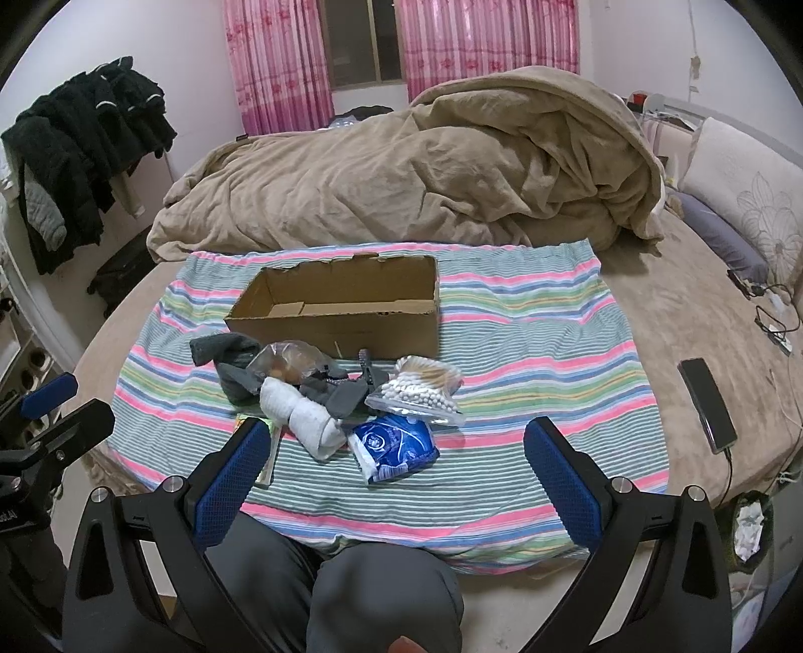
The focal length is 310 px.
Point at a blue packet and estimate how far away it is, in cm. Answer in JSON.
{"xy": [397, 442], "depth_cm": 26.4}
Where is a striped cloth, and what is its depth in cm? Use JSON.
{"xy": [527, 352], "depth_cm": 34.0}
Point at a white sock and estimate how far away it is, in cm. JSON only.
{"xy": [306, 415], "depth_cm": 26.0}
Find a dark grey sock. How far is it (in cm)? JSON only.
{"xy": [221, 352], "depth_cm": 27.3}
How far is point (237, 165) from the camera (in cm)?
67.7
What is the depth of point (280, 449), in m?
0.277
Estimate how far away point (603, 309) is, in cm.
38.5
